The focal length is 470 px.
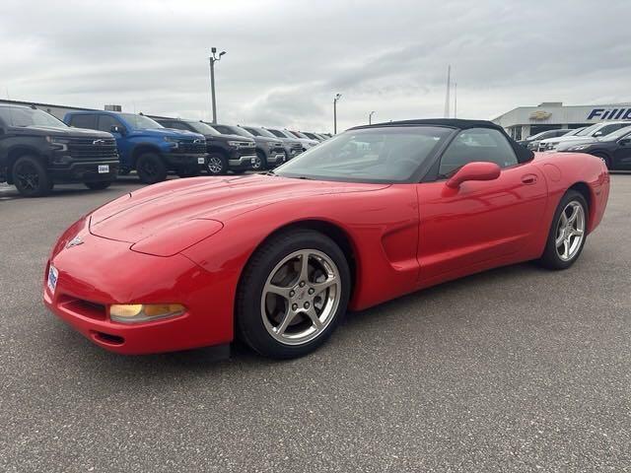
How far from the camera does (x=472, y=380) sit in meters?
2.15

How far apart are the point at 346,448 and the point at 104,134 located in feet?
29.5

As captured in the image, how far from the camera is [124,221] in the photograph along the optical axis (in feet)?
8.15

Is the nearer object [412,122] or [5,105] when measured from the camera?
[412,122]

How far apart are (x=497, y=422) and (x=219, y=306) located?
123 cm

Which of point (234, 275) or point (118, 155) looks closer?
point (234, 275)

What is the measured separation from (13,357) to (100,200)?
6.23m

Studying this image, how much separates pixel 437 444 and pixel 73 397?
150 cm

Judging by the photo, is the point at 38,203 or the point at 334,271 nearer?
the point at 334,271

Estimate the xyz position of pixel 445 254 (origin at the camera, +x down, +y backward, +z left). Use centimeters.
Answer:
(11, -291, -80)

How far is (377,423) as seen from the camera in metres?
1.85

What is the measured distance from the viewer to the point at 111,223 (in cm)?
252

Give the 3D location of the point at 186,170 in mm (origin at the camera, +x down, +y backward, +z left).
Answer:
(-1483, -10719, 2910)

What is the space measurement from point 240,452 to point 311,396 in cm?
44

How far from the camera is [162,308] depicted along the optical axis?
6.54 feet

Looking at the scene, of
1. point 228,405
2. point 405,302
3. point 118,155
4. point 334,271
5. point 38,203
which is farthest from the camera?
point 118,155

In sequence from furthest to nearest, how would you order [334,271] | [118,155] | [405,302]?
[118,155] → [405,302] → [334,271]

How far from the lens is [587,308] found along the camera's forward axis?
3.01m

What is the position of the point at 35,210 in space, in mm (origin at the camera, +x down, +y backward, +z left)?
(-383, -6953, 4115)

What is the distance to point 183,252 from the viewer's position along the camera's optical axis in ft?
6.66

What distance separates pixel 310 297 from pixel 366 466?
0.95 meters

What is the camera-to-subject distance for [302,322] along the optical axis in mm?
2500

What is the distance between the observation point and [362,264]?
253 cm
